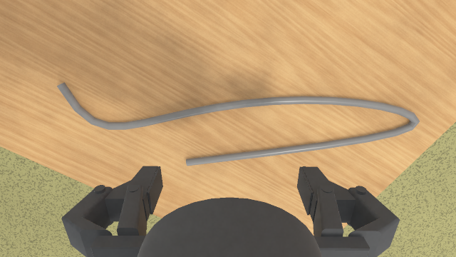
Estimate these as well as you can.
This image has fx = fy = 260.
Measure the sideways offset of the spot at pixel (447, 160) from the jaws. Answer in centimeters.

20.4 centimeters to the right, more or less.

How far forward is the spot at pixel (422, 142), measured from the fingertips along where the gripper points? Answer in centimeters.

Approx. 9.3 centimeters.

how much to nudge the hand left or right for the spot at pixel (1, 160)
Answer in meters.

Probably 0.210 meters to the left.

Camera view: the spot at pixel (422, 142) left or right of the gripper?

For the spot at pixel (422, 142), it's right.

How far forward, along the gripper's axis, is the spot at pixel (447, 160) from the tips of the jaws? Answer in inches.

3.7 inches along the approach axis.

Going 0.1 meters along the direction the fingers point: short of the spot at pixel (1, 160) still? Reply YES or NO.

NO

